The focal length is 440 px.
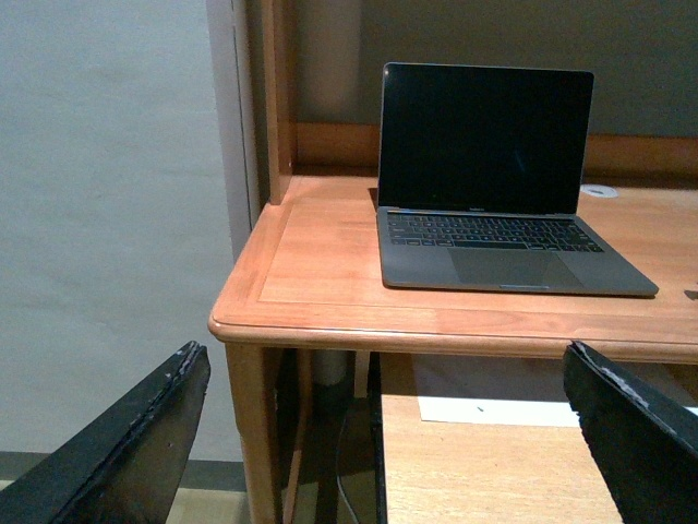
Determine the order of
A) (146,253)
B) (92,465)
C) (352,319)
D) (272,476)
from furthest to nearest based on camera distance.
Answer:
(146,253) → (272,476) → (352,319) → (92,465)

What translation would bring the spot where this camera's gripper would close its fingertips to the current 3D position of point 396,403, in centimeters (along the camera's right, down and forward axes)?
(3.4, 10.1, 29.1)

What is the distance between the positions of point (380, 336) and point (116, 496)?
31.2 cm

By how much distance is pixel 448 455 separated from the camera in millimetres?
347

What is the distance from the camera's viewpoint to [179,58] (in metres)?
0.556

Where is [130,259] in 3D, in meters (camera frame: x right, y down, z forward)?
(-0.350, -0.015, 0.695)

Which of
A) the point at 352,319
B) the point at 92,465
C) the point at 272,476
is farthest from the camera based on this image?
the point at 272,476

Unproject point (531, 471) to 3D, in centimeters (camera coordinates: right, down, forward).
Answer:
(14.2, 15.7, 33.6)

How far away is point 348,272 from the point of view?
465 millimetres

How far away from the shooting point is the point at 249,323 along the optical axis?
38.3 centimetres

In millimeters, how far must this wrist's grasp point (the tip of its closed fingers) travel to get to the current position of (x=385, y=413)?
301

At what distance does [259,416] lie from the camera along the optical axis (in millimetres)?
476

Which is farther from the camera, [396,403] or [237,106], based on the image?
[237,106]

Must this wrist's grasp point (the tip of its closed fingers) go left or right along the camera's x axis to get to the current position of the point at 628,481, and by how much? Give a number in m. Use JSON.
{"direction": "right", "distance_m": 0.043}

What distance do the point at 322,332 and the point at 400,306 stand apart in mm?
82

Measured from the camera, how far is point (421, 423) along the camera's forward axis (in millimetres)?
376

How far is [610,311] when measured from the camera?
412mm

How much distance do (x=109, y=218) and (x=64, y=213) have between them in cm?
6.6

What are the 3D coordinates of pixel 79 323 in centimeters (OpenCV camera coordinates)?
(-47.5, 9.7, 76.1)

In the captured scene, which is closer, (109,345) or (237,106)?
(237,106)

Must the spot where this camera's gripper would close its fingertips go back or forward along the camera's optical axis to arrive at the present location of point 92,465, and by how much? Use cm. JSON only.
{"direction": "back", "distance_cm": 3.7}

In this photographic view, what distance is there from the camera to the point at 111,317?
2.469 ft

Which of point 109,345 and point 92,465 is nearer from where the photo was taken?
point 92,465

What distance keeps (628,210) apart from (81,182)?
809 mm

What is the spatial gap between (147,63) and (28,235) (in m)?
0.340

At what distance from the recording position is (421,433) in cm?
36.6

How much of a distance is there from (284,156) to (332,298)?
0.326 m
